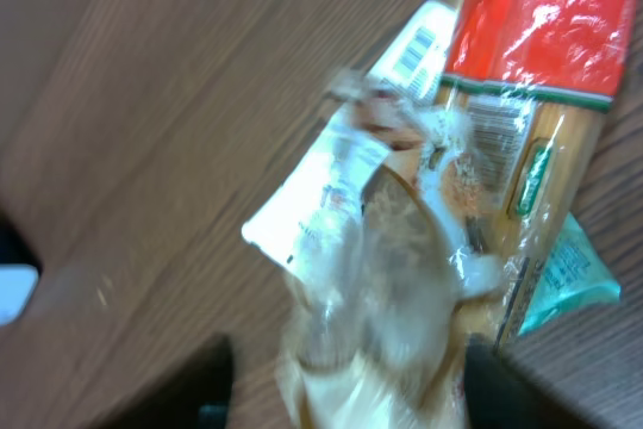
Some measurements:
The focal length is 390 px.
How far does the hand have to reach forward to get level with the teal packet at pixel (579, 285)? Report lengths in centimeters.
~8.5 centimeters
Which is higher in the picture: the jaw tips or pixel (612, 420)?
the jaw tips
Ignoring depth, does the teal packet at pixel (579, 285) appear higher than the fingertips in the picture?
yep
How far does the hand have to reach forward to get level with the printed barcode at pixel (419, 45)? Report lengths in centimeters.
~14.7 centimeters
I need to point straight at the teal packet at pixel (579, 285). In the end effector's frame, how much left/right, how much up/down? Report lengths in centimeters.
right 11.3 centimeters, down 3.9 centimeters
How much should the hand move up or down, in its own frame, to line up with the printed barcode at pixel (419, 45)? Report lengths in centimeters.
up 6.7 centimeters
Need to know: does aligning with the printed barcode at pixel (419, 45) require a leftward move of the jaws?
nope
